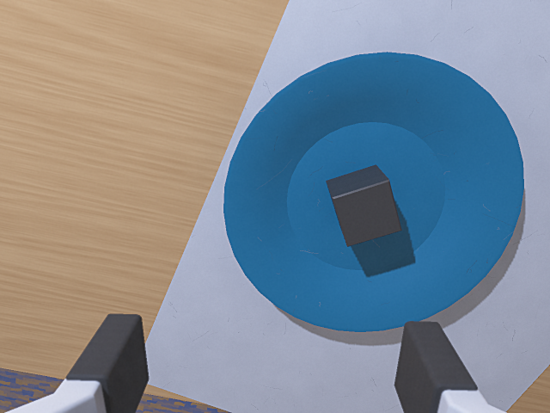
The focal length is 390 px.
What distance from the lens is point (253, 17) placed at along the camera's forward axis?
0.220 meters

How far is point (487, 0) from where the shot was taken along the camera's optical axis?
21.4 centimetres

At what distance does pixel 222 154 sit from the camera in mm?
249

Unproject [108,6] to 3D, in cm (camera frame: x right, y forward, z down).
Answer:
(-9.4, 21.8, -11.3)

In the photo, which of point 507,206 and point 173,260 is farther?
point 173,260

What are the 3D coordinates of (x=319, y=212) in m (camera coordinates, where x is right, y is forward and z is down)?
(0.029, 0.257, 0.004)

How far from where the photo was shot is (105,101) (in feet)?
0.778

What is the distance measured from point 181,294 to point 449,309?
200 millimetres

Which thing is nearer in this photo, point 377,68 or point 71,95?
point 377,68

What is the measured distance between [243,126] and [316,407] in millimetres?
242

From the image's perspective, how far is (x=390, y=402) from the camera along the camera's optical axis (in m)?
0.323

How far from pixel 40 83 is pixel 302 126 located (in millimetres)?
160

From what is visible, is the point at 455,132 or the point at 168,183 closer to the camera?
the point at 455,132

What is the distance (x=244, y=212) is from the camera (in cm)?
24.4

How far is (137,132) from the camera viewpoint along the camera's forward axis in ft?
0.801

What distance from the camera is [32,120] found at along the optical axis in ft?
0.794

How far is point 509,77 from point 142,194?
240mm

